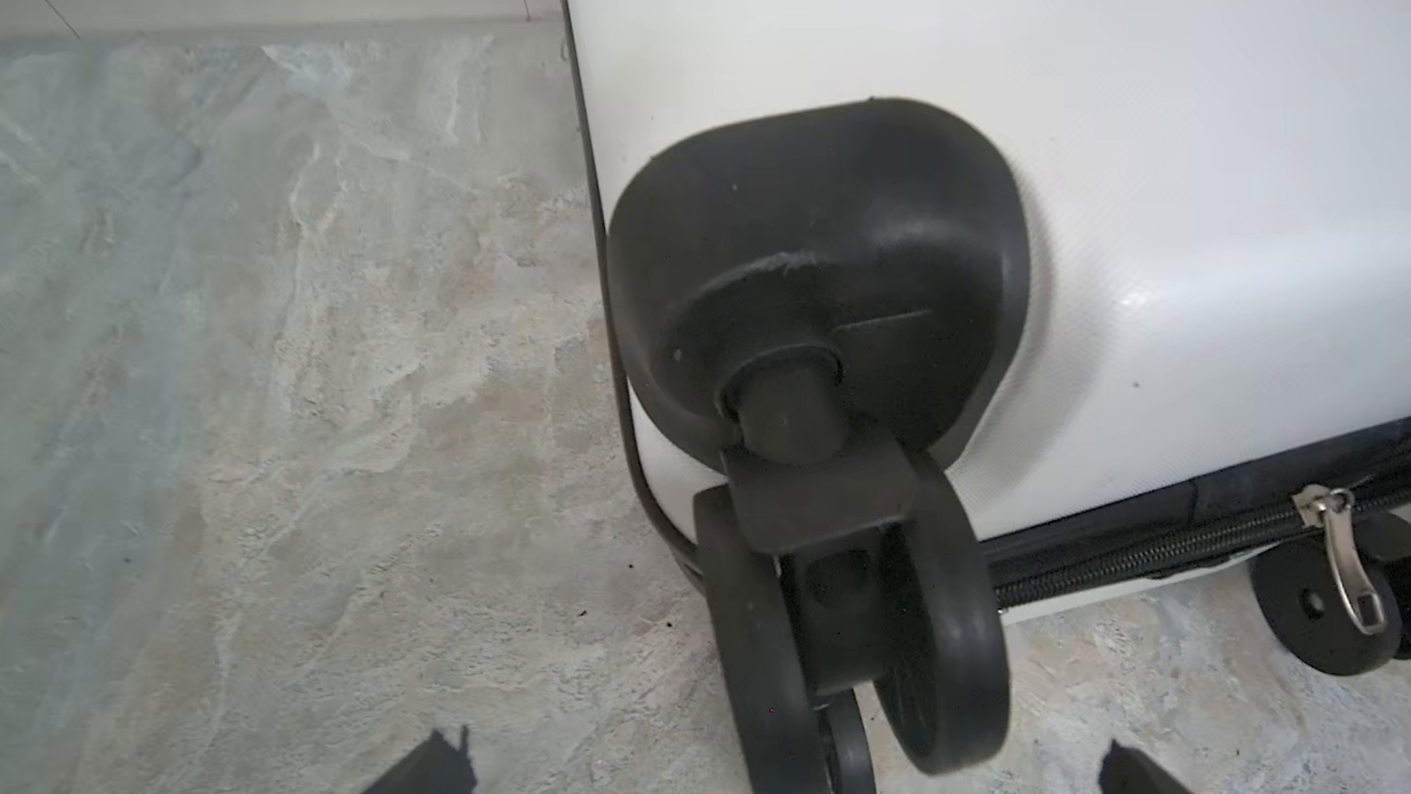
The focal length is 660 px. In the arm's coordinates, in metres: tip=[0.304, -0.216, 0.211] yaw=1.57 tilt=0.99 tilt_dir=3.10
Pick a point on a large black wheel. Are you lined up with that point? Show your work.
Large black wheel: at (780, 736)
Where the gripper would land if lowered vertically: (767, 778)
Gap right in the image: about 0.002 m
Gap up in the image: about 0.005 m
Image right, in the arm's axes = (cos(yaw), sin(yaw)) = (cos(1.57), sin(1.57)) = (0.001, 1.000)
Image up, in the arm's axes = (-sin(yaw), cos(yaw)) = (-1.000, 0.001)
Move = gap right * image right + gap up * image up = 0.002 * (0.001, 1.000) + 0.005 * (-1.000, 0.001) = (-0.005, 0.002) m
Target = tip + move = (0.304, -0.216) + (-0.005, 0.002) = (0.299, -0.214) m
Distance to move = sqrt((-0.005)^2 + 0.002^2) = 0.005 m
Lined up (within 0.02 m)? 0.005 < 0.02, so yes
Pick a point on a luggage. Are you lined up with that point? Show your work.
Luggage: at (1157, 153)
Where the gripper would land if lowered vertically: (767, 778)
Gap right in the image: about 0.076 m
Gap up in the image: about 0.100 m
Image right, in the arm's axes = (cos(yaw), sin(yaw)) = (cos(1.57), sin(1.57)) = (0.001, 1.000)
Image up, in the arm's axes = (-sin(yaw), cos(yaw)) = (-1.000, 0.001)
Move = gap right * image right + gap up * image up = 0.076 * (0.001, 1.000) + 0.100 * (-1.000, 0.001) = (-0.100, 0.076) m
Target = tip + move = (0.304, -0.216) + (-0.100, 0.076) = (0.204, -0.140) m
Distance to move = sqrt((-0.100)^2 + 0.076^2) = 0.126 m
Lined up (within 0.02 m)? 0.126 >= 0.02, so no
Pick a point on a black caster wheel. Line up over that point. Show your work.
Black caster wheel: at (945, 683)
Where the gripper would land if lowered vertically: (767, 778)
Gap right in the image: about 0.028 m
Gap up in the image: about 0.012 m
Image right, in the arm's axes = (cos(yaw), sin(yaw)) = (cos(1.57), sin(1.57)) = (0.001, 1.000)
Image up, in the arm's axes = (-sin(yaw), cos(yaw)) = (-1.000, 0.001)
Move = gap right * image right + gap up * image up = 0.028 * (0.001, 1.000) + 0.012 * (-1.000, 0.001) = (-0.012, 0.028) m
Target = tip + move = (0.304, -0.216) + (-0.012, 0.028) = (0.292, -0.188) m
Distance to move = sqrt((-0.012)^2 + 0.028^2) = 0.030 m
Lined up before moving (within 0.02 m)? 0.030 >= 0.02, so no
